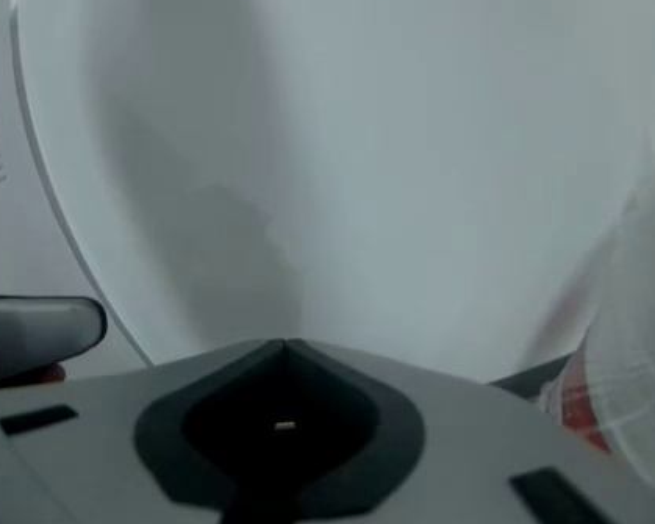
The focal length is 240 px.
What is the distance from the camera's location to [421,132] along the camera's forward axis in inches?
6.17

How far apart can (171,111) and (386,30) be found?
0.601ft

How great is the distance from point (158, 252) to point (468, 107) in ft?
1.065

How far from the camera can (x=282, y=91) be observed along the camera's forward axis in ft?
0.463

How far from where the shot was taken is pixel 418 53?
0.126 m

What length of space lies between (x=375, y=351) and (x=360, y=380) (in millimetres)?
228

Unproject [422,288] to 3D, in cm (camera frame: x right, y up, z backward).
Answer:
(9.4, -2.7, -23.4)

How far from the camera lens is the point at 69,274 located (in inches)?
8.28

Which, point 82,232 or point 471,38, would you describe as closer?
point 471,38

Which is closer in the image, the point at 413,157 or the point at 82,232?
the point at 413,157

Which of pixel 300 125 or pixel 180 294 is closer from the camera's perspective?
pixel 300 125

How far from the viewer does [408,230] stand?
20.0 cm

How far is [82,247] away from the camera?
222 mm

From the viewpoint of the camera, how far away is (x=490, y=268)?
0.723 ft

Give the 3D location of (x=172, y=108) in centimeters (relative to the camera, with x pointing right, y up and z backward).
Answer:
(-12.7, 12.6, -14.3)

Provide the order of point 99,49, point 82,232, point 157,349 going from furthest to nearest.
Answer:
point 157,349 > point 82,232 > point 99,49

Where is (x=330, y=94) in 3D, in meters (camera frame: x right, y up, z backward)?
(0.006, 0.118, -0.143)

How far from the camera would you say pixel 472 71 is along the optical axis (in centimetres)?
13.0

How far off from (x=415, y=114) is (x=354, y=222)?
0.097m

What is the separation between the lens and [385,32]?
118 mm

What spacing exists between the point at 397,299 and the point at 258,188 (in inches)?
6.79

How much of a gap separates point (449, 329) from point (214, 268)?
27.0cm

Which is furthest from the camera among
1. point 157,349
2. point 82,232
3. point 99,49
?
point 157,349
